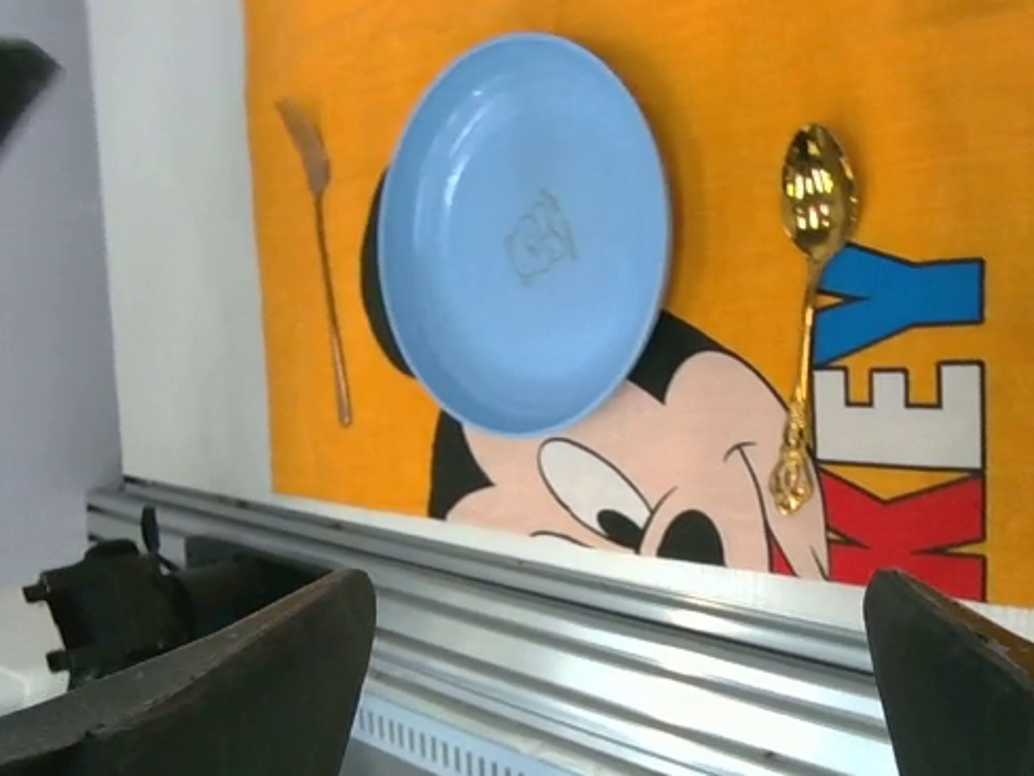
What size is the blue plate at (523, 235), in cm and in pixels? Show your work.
Real size ≈ 19.8 cm
Opposite edges: (523, 34), (523, 436)
Size in pixels = 436 − 34 = 402 px
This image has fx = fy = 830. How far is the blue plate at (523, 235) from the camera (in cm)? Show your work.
Depth = focal length × real size / size in pixels = 830 × 19.8 / 402 = 40.9 cm
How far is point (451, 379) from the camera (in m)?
0.47
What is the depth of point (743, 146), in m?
0.37
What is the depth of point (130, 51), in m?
0.67
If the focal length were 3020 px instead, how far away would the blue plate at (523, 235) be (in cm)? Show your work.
Depth = focal length × real size / size in pixels = 3020 × 19.8 / 402 = 148.7 cm
